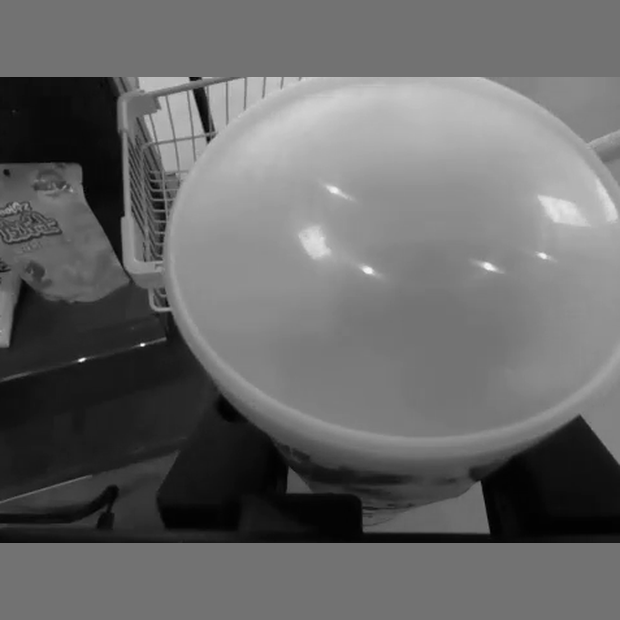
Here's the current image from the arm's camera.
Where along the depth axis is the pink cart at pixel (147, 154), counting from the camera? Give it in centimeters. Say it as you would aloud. sixty-three centimetres
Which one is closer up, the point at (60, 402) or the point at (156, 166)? the point at (156, 166)
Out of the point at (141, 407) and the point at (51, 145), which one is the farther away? the point at (141, 407)
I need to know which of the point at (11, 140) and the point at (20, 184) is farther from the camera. the point at (11, 140)
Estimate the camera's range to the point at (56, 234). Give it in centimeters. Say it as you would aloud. fifty-eight centimetres
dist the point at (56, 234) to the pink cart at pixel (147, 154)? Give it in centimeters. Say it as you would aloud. seventeen centimetres
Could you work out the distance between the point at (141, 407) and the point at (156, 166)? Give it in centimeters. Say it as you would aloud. fifty-seven centimetres
